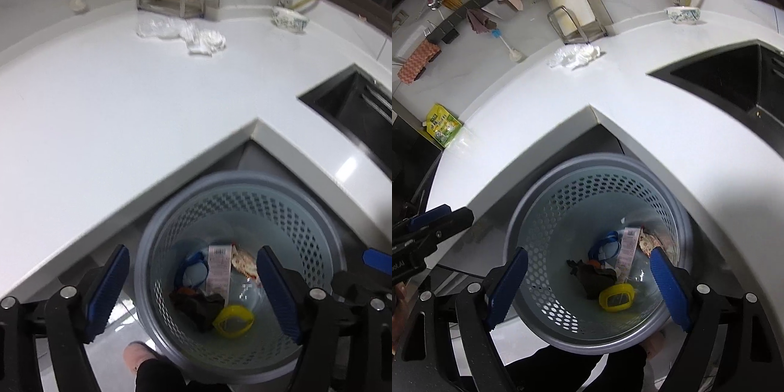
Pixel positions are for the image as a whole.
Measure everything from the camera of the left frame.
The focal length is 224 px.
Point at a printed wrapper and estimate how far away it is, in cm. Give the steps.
Pixel: (218, 267)
Opposite edges: (208, 272), (230, 275)
Apparent size = √((230 - 208)² + (275 - 272)²) = 22 px
Physical size ≈ 4.7 cm
Depth = focal length · physical size / apparent size = 224 · 4.7 / 22 = 47.9 cm
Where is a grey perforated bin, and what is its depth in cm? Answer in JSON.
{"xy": [241, 187], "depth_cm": 30.0}
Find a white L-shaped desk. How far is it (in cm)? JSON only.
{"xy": [84, 121], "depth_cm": 23.6}
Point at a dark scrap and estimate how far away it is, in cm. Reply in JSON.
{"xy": [199, 306], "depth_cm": 33.4}
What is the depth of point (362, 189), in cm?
21.4
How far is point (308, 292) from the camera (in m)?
0.07
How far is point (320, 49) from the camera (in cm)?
45.1
